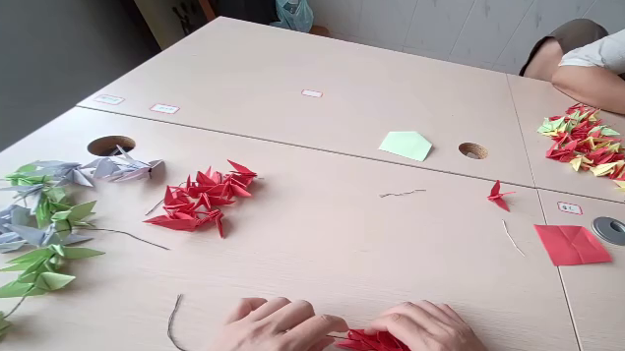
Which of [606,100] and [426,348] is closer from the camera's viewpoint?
[426,348]

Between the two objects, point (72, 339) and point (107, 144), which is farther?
point (107, 144)

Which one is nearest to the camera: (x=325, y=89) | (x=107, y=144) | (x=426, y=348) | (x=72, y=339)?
(x=426, y=348)

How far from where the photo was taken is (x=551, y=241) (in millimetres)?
359

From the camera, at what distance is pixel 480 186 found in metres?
0.448

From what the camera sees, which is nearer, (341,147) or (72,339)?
(72,339)

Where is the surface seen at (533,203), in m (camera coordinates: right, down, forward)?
(0.338, 0.052, 0.420)

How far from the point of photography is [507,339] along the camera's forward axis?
255 mm

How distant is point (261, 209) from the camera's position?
15.89 inches

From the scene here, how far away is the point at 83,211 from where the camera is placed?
39.2 centimetres

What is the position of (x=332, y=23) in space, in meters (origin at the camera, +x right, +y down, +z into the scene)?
(0.133, -0.984, 1.784)

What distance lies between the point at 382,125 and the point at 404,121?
1.90 inches

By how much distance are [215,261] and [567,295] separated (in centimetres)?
41.3

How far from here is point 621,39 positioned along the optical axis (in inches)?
25.84

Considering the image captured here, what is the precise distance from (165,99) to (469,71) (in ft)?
2.163

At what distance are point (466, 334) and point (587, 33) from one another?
0.968 meters

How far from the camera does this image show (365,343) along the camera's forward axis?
246 mm

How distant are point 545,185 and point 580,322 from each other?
0.948 feet

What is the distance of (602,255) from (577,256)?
3.9 cm

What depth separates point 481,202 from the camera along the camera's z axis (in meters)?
0.420

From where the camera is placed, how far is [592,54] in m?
0.675

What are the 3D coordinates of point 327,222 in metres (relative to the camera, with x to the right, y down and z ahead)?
(0.020, 0.078, 0.382)

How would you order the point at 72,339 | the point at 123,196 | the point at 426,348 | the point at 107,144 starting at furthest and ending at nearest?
the point at 107,144 > the point at 123,196 > the point at 72,339 > the point at 426,348
